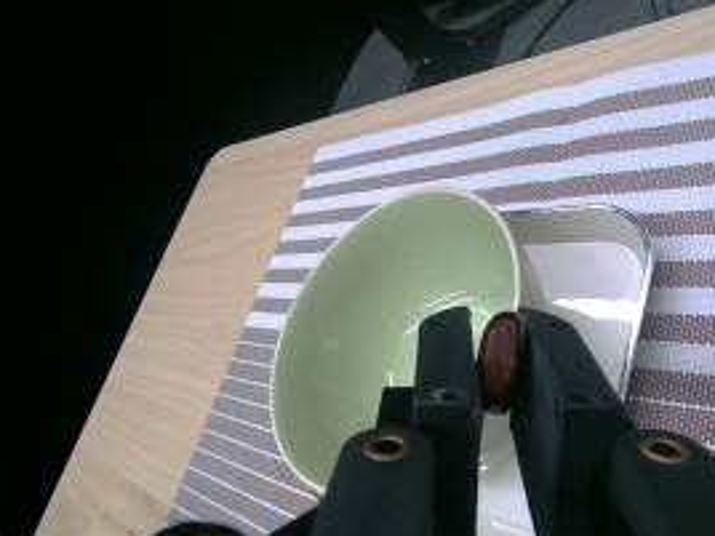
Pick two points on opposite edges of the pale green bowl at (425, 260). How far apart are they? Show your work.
Physical size ≈ 12.1 cm
Opposite edges: (272, 422), (491, 212)
Size in the image = √((491 - 272)² + (422 - 212)²) = 303 px
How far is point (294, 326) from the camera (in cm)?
25.7
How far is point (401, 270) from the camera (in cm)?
26.4
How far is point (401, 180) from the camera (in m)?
0.369
